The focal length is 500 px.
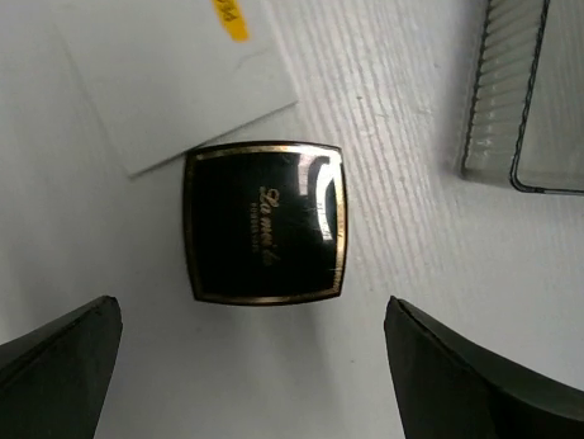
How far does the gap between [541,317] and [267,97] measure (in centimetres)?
16.0

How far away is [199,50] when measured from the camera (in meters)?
0.197

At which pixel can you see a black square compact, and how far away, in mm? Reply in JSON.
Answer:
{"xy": [266, 225], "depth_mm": 199}

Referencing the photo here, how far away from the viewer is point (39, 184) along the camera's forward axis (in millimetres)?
210

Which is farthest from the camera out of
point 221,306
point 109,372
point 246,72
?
point 221,306

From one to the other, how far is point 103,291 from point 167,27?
11.5cm

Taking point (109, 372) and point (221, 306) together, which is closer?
point (109, 372)

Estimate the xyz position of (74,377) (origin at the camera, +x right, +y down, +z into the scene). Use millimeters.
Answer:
(-51, 37, 111)

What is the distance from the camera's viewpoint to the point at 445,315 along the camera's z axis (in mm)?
228

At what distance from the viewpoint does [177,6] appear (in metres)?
0.195

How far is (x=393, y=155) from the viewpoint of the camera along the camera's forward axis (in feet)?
0.714

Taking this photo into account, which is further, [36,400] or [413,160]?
[413,160]

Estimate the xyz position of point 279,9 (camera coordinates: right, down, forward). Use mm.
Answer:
(-5, -85, 208)

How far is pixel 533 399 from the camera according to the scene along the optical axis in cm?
7.6

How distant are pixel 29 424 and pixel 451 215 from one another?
0.602 ft

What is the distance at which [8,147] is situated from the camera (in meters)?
0.208

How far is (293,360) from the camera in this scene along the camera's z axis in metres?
0.227

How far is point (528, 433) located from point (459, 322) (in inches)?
6.66
